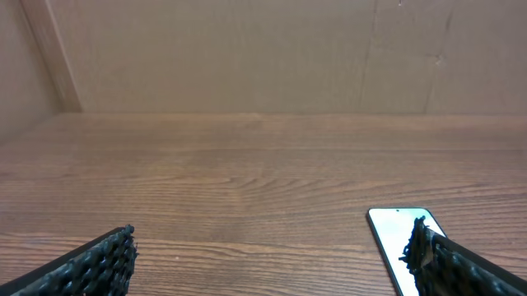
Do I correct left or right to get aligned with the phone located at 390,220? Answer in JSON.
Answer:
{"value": "right"}
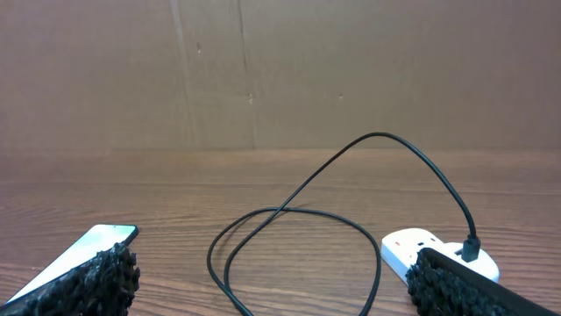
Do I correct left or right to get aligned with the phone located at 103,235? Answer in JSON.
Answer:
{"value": "left"}
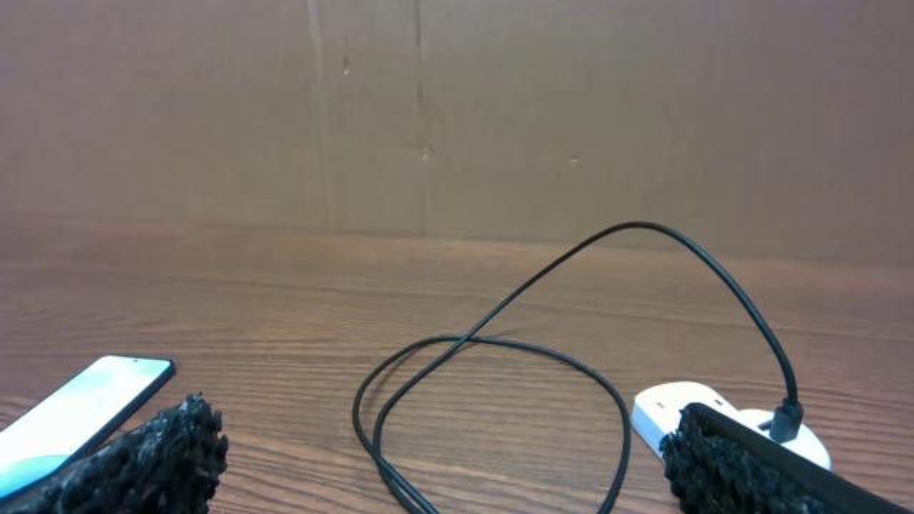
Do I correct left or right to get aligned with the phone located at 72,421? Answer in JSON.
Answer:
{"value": "left"}
